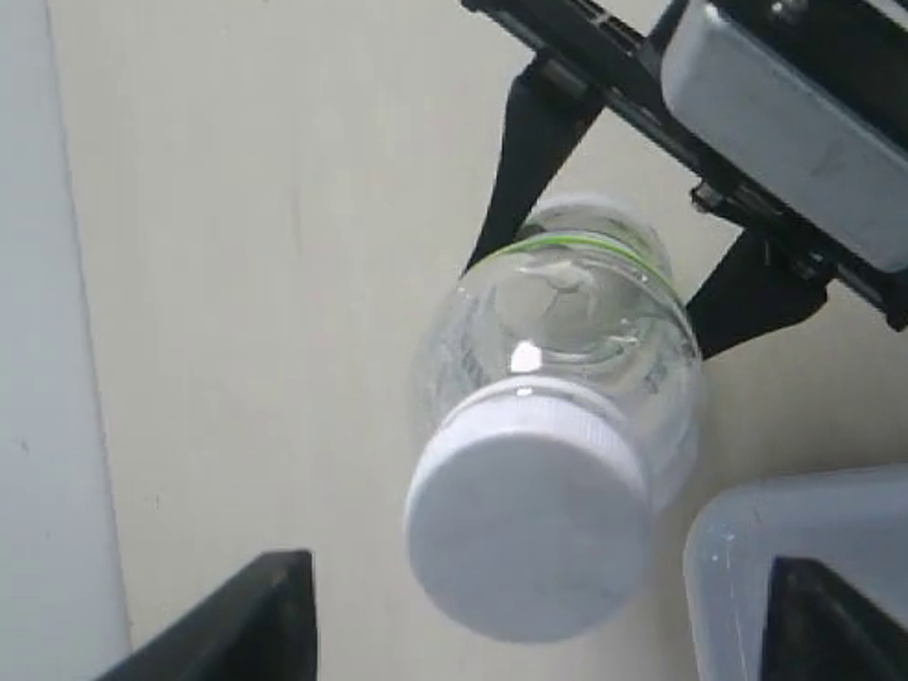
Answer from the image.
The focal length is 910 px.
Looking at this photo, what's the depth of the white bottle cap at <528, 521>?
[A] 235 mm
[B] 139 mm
[B] 139 mm
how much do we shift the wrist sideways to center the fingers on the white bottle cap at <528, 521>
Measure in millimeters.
left: 3 mm
